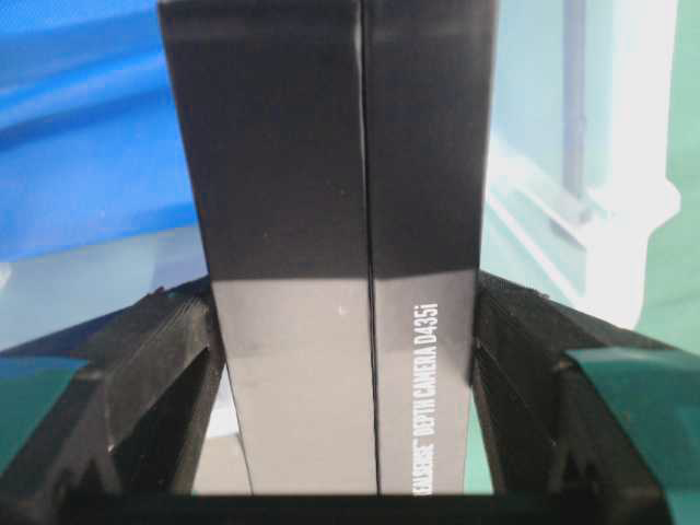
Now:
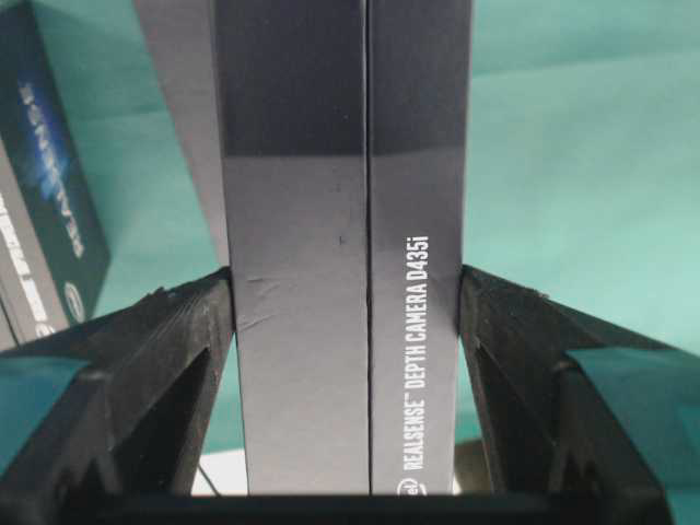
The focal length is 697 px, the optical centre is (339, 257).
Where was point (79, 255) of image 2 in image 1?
out of view
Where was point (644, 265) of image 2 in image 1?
hidden
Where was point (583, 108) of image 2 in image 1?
hidden
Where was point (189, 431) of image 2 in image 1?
on the gripper
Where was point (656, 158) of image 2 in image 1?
hidden
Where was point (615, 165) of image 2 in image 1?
hidden
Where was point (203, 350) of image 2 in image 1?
on the gripper
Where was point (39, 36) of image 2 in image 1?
hidden
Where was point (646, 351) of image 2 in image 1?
on the gripper
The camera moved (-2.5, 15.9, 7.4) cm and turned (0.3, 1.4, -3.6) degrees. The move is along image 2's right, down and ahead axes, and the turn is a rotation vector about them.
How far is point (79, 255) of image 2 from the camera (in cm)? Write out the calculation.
Same point in image 1: out of view, so can't triangulate
Estimated depth ≈ 33.5 cm
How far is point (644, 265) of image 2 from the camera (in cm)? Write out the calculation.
Same point in image 1: hidden, so can't triangulate
Estimated depth ≈ 42.3 cm
